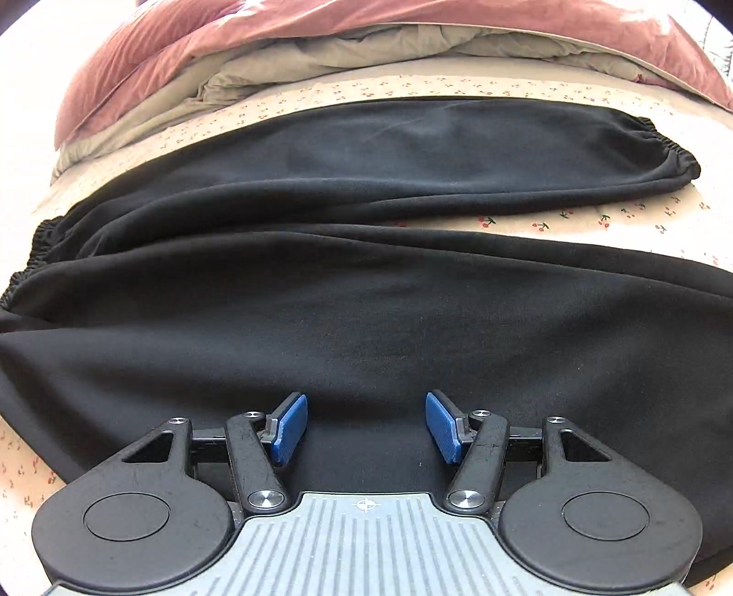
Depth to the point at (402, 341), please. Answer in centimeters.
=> 16.5
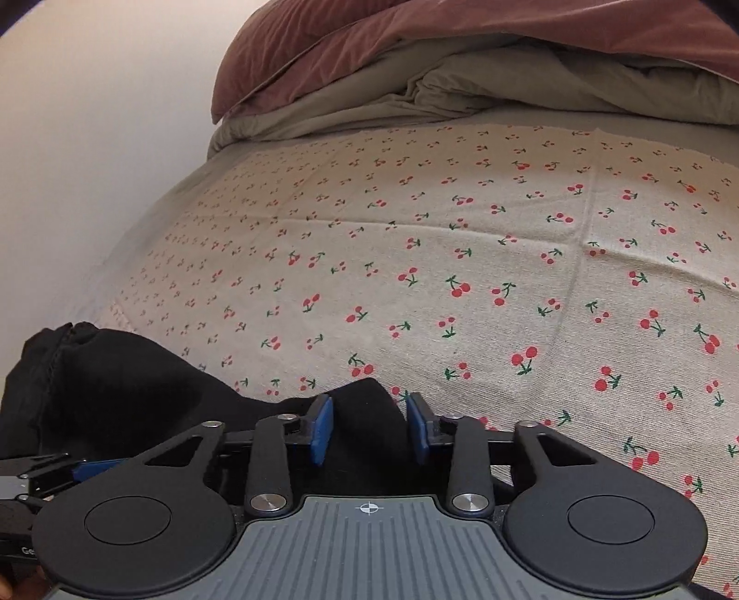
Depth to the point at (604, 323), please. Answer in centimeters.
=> 14.1
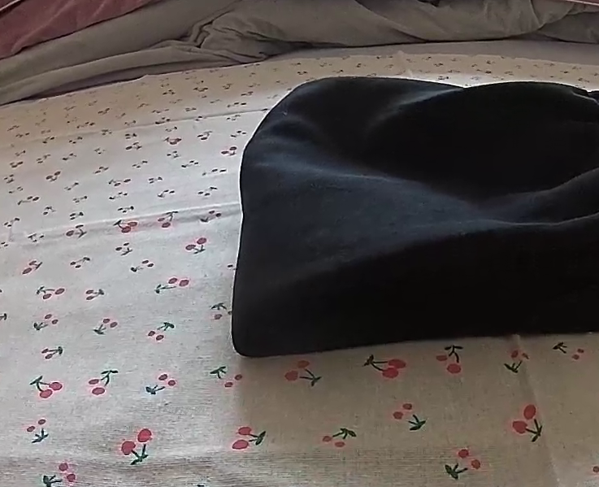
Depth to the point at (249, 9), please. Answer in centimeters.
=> 73.5
